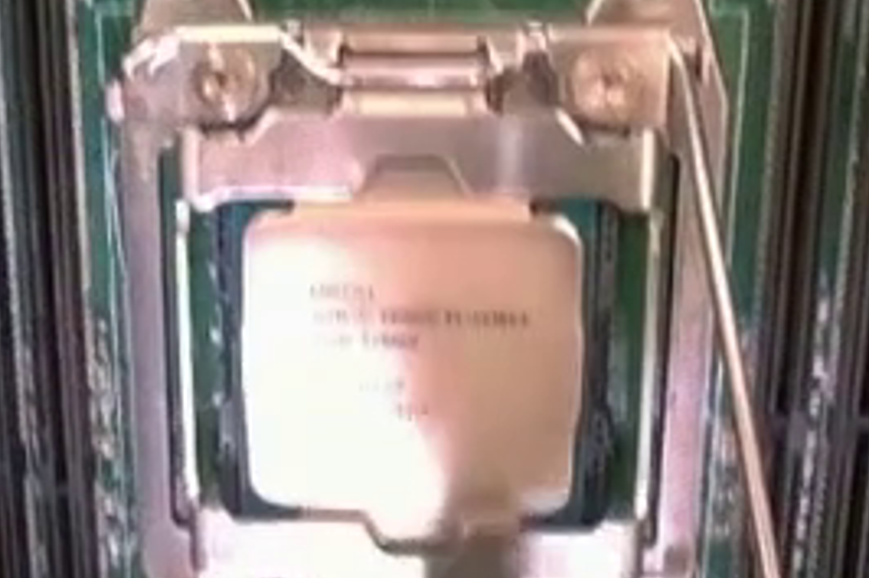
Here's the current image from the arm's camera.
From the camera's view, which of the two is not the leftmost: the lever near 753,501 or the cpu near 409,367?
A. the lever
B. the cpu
A
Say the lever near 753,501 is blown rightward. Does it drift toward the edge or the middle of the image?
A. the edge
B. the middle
A
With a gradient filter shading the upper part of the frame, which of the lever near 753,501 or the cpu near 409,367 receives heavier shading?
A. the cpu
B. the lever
A
